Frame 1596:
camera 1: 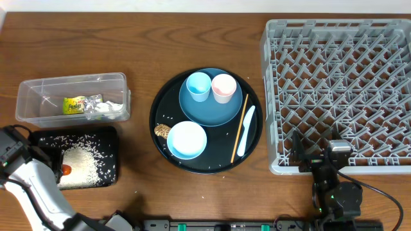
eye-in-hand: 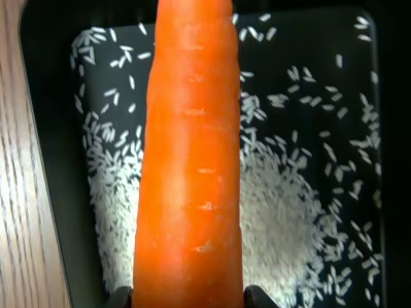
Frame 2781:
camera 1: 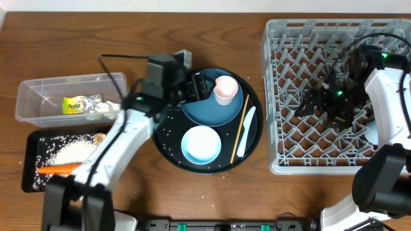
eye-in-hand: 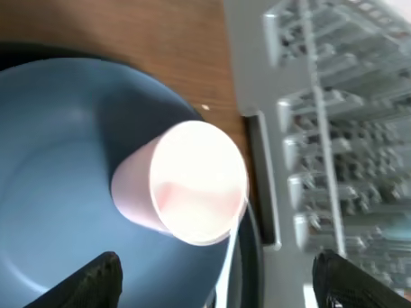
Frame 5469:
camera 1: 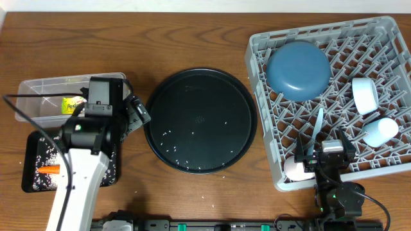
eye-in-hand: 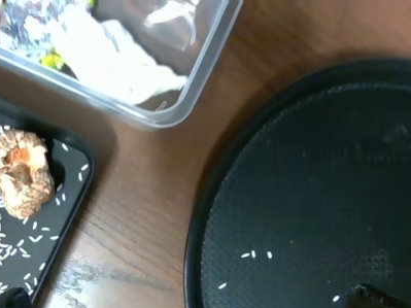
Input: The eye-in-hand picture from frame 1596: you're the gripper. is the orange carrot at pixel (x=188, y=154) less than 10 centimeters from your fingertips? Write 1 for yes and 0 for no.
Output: 1
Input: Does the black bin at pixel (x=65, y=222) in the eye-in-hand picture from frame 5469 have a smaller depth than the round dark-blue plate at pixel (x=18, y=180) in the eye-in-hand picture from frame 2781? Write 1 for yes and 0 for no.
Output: 0
